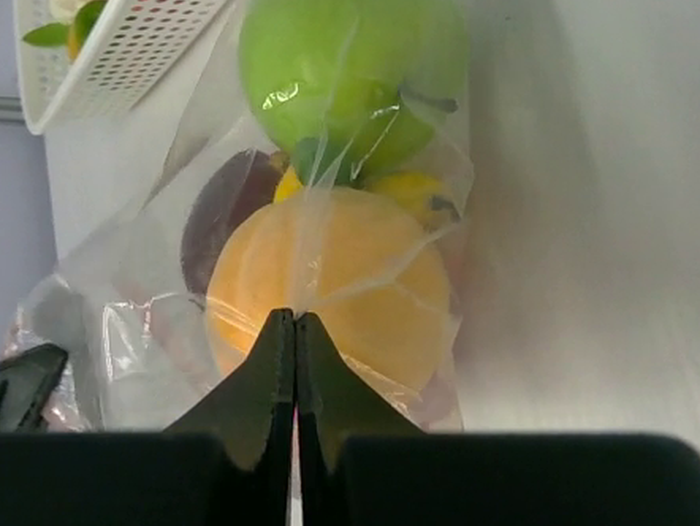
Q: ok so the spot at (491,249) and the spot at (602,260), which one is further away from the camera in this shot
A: spot at (491,249)
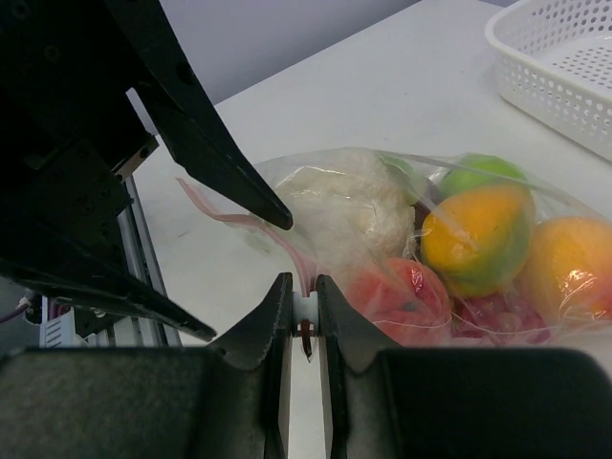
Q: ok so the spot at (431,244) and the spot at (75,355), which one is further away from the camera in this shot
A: spot at (431,244)
